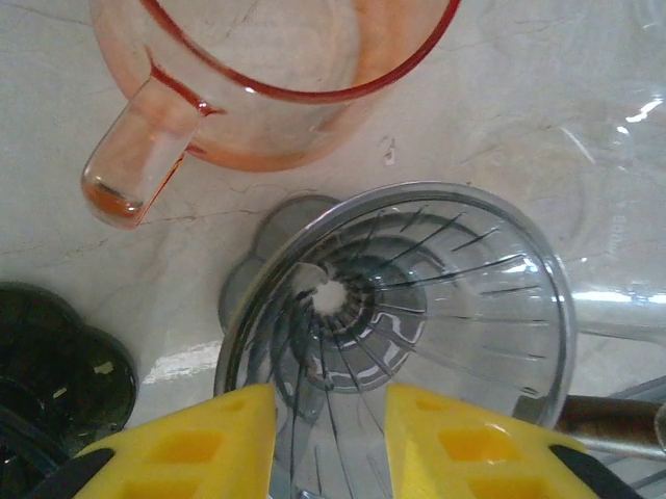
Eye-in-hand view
### If the ribbed cone at (x=395, y=312) and the dark lid at (x=52, y=364) swapped places, on which side of the ribbed cone at (x=395, y=312) would the dark lid at (x=52, y=364) then be in the image, right or left?
right

### If the ribbed cone at (x=395, y=312) stays put and the dark lid at (x=52, y=364) is nudged sideways toward it, is the dark lid at (x=52, y=364) nudged right or left?
right

